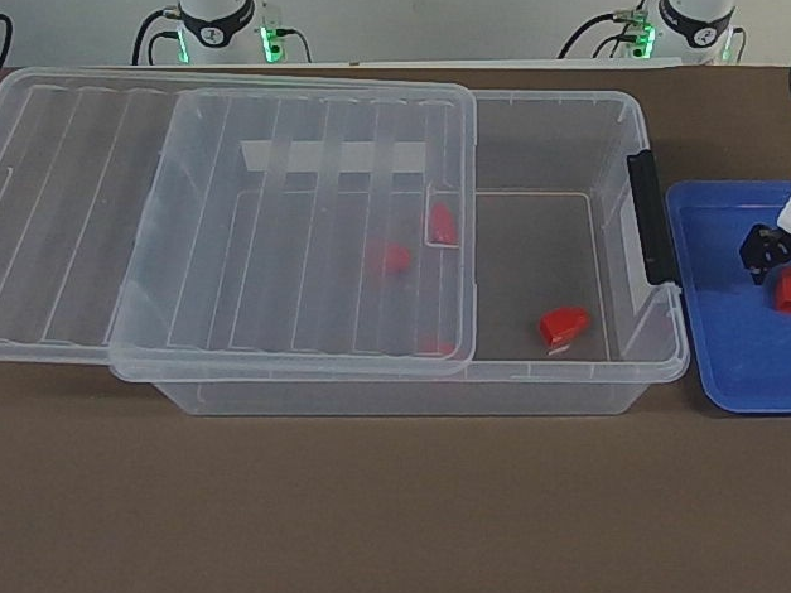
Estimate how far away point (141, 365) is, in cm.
75.3
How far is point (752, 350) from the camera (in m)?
0.964
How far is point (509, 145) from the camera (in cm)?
115.3
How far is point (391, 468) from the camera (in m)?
0.875
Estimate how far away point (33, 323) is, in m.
0.768
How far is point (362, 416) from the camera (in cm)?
90.7
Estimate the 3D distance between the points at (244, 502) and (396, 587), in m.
0.190
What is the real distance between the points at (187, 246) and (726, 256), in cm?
68.2
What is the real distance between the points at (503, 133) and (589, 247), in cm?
23.6
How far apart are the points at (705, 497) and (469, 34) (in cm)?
141.4
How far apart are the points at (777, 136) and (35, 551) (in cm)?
109.6
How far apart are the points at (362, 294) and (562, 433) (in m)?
0.296
